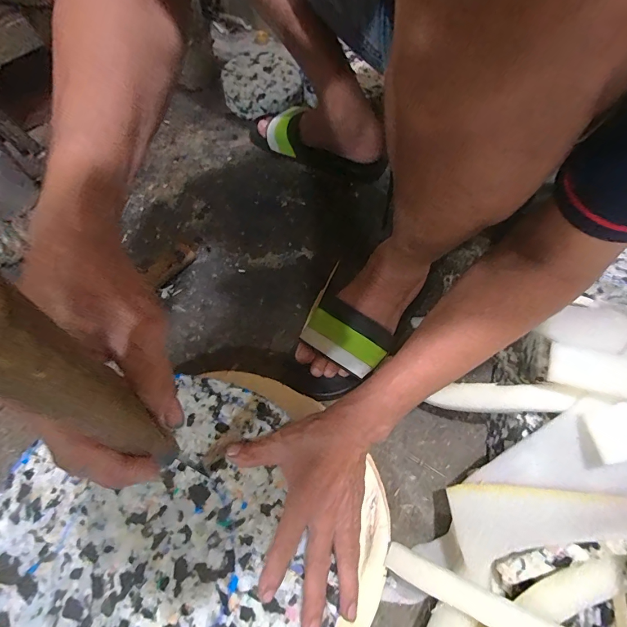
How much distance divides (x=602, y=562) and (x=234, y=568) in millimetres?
329

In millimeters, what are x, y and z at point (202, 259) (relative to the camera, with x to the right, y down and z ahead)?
(-173, -84, 580)

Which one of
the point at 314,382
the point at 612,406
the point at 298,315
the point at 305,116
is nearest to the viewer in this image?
the point at 612,406

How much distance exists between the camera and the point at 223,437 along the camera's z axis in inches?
14.25

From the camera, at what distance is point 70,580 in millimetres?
305

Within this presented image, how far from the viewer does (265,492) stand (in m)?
0.34

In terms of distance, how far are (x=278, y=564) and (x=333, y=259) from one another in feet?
1.35

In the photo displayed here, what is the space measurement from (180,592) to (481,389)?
365mm

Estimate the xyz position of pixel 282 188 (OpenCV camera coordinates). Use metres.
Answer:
(-0.055, -0.220, 0.656)

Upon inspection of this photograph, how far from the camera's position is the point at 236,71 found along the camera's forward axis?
2.464 feet

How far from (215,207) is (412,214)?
1.517 feet

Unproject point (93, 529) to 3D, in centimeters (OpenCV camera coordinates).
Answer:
(-19.6, 19.2, 32.2)

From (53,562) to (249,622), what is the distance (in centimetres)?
17.5

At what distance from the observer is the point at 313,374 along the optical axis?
1.563 ft

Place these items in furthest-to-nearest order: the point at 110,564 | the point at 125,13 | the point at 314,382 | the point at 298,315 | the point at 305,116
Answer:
the point at 305,116 > the point at 298,315 > the point at 314,382 > the point at 110,564 > the point at 125,13

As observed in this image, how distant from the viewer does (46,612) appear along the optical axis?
0.969 ft

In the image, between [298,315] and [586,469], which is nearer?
[586,469]

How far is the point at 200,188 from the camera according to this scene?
0.65 m

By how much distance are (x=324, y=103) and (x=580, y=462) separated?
0.58m

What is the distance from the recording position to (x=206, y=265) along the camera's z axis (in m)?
0.57

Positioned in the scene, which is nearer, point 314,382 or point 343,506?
point 343,506

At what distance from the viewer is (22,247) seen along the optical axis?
0.58 meters

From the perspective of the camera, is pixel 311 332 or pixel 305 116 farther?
pixel 305 116
